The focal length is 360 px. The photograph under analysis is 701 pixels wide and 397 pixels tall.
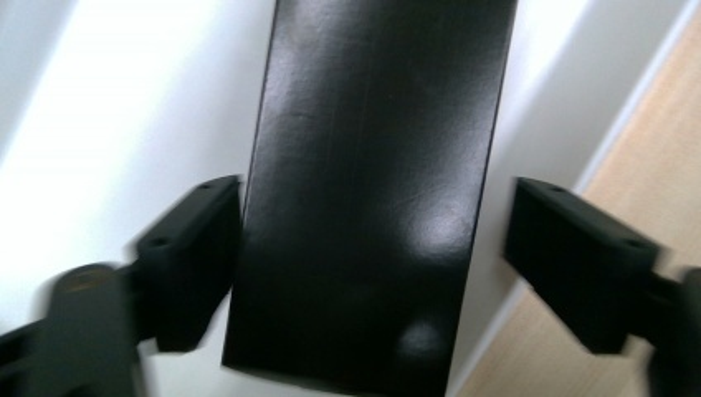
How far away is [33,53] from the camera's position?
0.424ft

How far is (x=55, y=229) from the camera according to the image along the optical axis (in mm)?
134

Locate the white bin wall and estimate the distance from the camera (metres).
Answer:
(100, 124), 0.131 metres

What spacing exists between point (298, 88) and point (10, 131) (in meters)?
0.12

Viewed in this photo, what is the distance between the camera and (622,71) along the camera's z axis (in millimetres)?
105

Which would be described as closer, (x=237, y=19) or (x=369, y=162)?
(x=369, y=162)

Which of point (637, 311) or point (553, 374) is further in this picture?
point (553, 374)

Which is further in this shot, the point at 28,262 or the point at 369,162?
the point at 28,262

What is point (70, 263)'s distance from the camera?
5.29 inches

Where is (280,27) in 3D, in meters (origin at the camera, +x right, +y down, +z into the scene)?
(-0.016, -0.038, 0.079)

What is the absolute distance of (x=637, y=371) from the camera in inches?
4.96

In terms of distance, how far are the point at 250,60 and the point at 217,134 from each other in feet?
0.10

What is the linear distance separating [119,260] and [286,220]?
92mm

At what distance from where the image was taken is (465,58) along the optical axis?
0.253 feet

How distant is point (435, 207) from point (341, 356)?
39 mm

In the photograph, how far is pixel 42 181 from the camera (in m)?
0.13

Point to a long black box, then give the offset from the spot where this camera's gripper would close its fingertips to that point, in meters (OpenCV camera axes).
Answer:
(372, 191), offset (-0.005, -0.004, -0.033)

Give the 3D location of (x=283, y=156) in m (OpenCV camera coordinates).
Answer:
(-0.015, -0.009, 0.080)

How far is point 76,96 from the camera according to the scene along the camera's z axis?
0.13 m
